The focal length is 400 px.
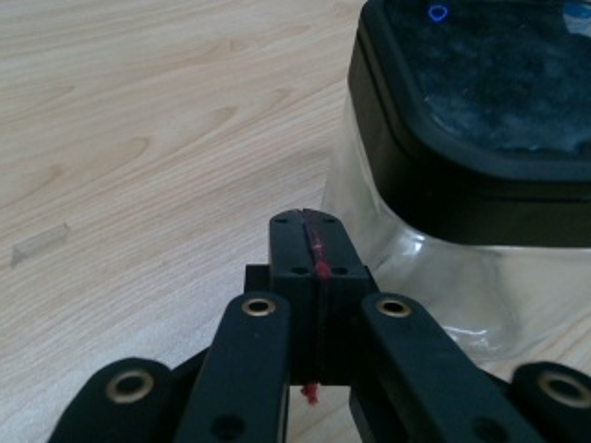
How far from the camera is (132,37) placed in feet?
0.825

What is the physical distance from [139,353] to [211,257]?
44 millimetres

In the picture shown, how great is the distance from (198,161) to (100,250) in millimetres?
62

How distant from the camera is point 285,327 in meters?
0.067

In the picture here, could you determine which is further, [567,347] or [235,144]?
[235,144]

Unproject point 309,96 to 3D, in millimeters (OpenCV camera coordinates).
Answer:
(7, -71, 229)

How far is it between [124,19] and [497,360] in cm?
29.2

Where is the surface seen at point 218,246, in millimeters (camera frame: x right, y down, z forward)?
(-31, 10, 157)

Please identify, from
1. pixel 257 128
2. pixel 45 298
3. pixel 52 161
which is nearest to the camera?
pixel 45 298

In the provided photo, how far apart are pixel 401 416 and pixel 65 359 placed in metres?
0.112

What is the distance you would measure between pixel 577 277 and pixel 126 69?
246mm

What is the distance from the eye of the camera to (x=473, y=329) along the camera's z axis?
0.143m

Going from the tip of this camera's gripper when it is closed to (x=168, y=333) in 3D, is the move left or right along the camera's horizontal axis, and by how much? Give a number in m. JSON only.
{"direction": "left", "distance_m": 0.043}

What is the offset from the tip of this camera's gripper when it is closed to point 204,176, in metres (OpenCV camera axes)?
(-0.042, -0.028, 0.067)

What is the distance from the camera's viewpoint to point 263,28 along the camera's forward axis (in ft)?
0.905

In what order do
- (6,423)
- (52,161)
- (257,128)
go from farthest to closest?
(257,128) → (52,161) → (6,423)

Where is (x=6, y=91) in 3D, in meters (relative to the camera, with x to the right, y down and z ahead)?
(-0.157, -0.071, 0.205)

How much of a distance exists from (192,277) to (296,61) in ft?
0.540

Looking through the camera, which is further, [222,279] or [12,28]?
[12,28]

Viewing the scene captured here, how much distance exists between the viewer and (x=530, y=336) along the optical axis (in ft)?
0.486

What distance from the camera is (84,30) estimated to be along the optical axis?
0.252 metres

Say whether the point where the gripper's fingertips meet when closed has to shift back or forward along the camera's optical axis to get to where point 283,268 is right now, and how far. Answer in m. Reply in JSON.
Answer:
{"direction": "back", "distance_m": 0.030}

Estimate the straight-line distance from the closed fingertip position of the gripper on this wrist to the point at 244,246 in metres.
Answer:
0.049

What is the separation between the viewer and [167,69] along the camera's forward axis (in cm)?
23.3

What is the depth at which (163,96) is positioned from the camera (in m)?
0.215

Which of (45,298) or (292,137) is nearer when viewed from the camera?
(45,298)

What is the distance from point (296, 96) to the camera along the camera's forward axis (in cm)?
22.8
